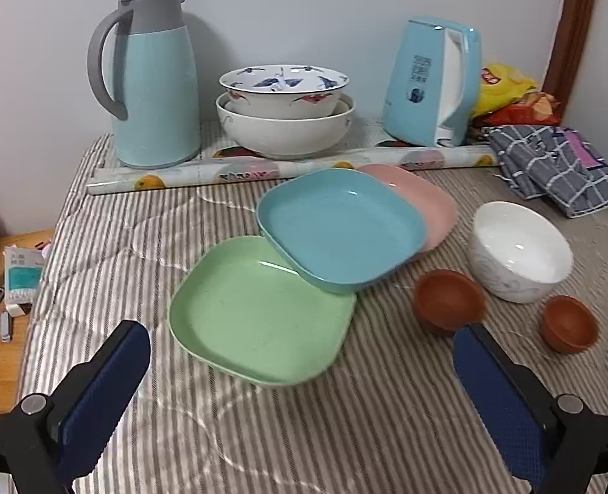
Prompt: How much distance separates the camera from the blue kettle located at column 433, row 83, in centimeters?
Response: 48.6

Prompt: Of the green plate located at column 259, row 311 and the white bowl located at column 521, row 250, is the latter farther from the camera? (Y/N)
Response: Y

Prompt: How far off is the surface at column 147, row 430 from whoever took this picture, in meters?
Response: 0.235

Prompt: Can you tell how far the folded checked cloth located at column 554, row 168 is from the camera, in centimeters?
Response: 47.9

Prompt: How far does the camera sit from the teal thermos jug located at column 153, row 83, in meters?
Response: 0.393

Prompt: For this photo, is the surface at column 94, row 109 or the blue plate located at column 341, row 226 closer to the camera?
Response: blue plate located at column 341, row 226

